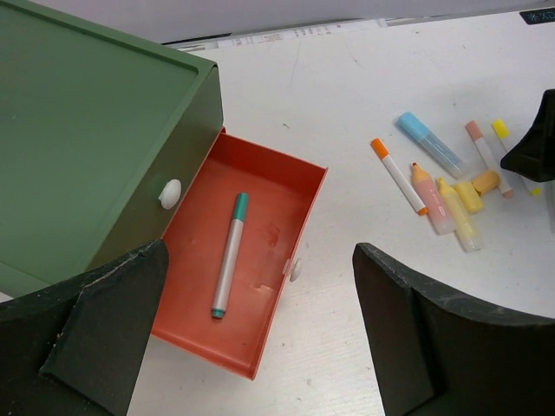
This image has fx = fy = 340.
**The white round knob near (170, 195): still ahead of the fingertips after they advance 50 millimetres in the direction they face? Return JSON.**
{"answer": true}

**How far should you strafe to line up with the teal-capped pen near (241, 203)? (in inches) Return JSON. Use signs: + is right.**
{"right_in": -1.0}

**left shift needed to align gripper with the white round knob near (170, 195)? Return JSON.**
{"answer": true}

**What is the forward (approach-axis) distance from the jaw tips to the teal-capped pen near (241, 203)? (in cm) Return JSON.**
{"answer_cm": 14.1}

